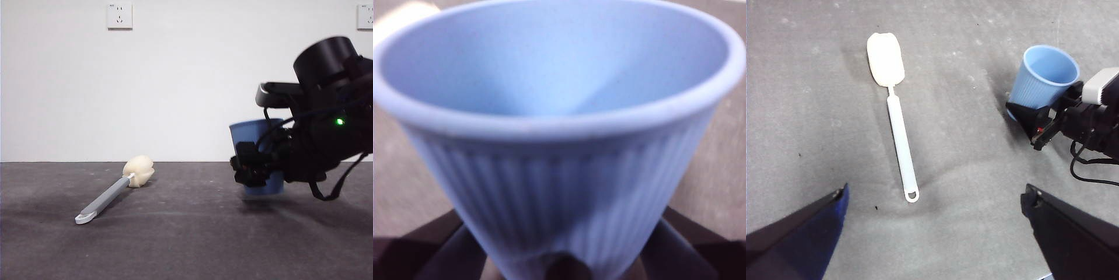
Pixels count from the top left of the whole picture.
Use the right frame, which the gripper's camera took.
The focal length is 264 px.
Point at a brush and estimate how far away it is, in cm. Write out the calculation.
Position in the image: (898, 137)
Endpoints: (880, 33), (909, 203)
Size in pixels = √((909 - 880)² + (203 - 33)²) = 172 px
Actual size ≈ 27.0 cm
Distance = focal length · actual size / size in pixels = 264 · 27.0 / 172 = 41.4 cm
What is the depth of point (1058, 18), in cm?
70.6
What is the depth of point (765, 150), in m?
0.34
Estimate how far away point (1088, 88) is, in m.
0.32
